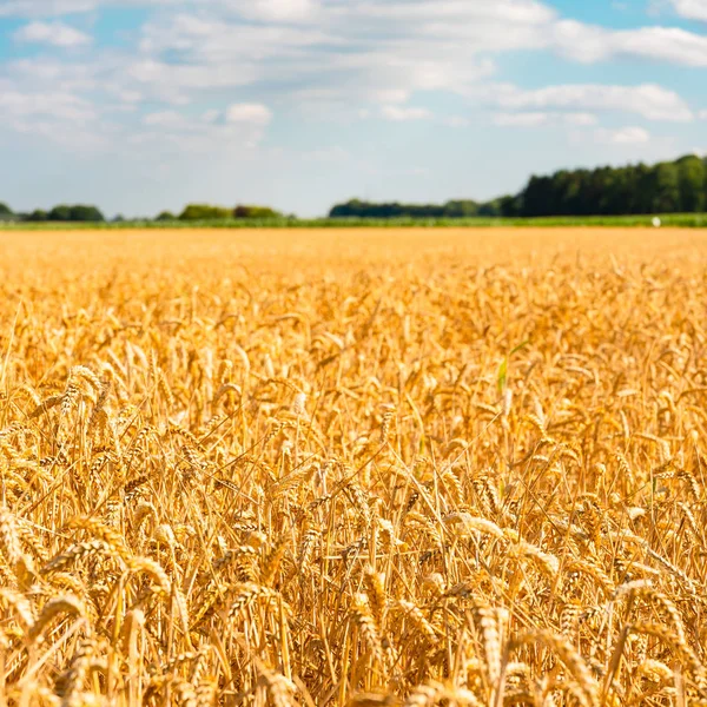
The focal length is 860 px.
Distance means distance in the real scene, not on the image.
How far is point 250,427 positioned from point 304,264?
1290 centimetres

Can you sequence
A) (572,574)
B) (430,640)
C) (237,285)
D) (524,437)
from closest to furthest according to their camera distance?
1. (430,640)
2. (572,574)
3. (524,437)
4. (237,285)

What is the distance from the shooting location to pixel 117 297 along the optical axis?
847cm

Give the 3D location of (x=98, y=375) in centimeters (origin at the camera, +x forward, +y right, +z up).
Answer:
(296, -87, -7)

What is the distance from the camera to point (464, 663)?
1.61 meters

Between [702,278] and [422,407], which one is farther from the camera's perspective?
[702,278]

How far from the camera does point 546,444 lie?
10.2ft

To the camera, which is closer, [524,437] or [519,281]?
[524,437]

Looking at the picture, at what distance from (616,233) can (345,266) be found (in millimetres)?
31771

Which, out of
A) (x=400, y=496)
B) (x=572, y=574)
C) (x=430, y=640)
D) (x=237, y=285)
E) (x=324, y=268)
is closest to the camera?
(x=430, y=640)

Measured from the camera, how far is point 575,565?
1.97 meters

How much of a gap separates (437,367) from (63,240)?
110ft

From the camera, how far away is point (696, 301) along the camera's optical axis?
8.65 m

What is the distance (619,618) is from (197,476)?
1.10 m

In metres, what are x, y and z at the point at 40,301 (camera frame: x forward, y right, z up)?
(8.12, -2.94, 0.49)

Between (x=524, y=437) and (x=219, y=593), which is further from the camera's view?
(x=524, y=437)

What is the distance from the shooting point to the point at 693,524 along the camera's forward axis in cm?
230

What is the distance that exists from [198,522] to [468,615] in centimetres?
84

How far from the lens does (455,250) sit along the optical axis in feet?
74.4

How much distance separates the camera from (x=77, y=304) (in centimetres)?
784

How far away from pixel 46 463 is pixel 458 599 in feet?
4.14

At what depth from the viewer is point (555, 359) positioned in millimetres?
4793

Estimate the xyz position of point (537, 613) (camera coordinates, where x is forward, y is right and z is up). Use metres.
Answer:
(1.98, 0.42, -0.59)
